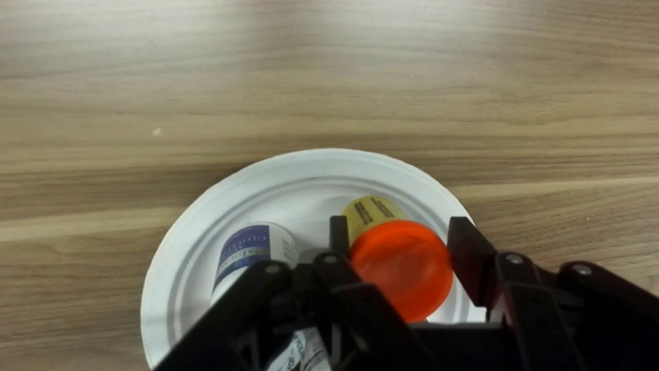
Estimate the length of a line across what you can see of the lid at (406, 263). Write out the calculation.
Actual size: about 4.6 cm
Endpoints: (371, 228), (444, 300)
Size in the image = sqrt((444 - 371)^2 + (300 - 228)^2) = 103 px
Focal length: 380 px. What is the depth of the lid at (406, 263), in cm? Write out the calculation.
Distance from the camera = focal length * actual size / size in the image = 380 * 4.6 / 103 = 17.0 cm
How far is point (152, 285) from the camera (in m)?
0.214
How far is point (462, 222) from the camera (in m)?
0.155
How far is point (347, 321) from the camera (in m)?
0.092
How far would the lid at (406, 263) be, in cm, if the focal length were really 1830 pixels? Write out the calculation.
Distance from the camera = focal length * actual size / size in the image = 1830 * 4.6 / 103 = 81.7 cm
